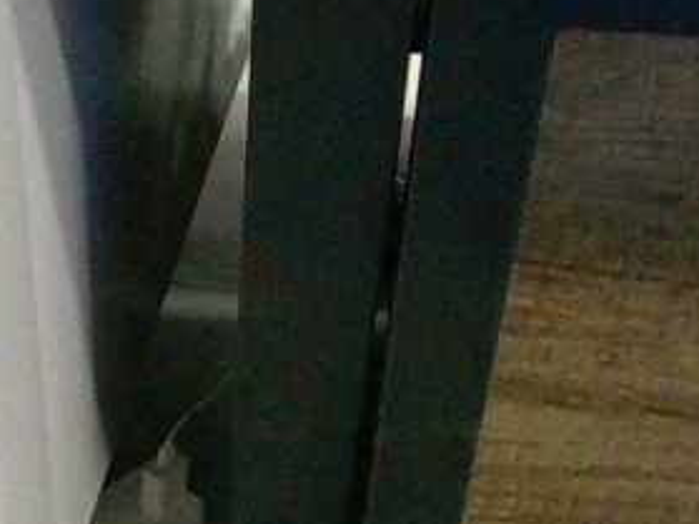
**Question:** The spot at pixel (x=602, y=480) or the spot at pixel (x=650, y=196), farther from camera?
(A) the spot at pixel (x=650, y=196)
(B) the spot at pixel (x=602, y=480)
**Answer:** B

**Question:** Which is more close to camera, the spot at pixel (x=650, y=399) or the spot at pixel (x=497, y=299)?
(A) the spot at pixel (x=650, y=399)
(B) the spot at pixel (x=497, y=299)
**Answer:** B

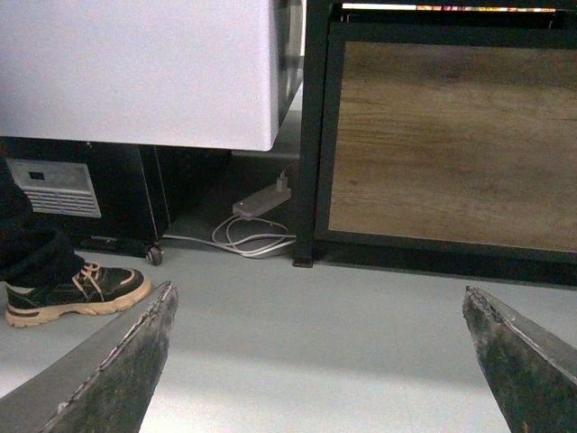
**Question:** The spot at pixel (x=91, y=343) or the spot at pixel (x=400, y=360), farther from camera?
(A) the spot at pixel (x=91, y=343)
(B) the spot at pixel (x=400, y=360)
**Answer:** B

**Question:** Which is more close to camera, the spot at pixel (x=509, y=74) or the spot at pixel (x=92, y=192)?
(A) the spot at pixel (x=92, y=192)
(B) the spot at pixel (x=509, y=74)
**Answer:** B

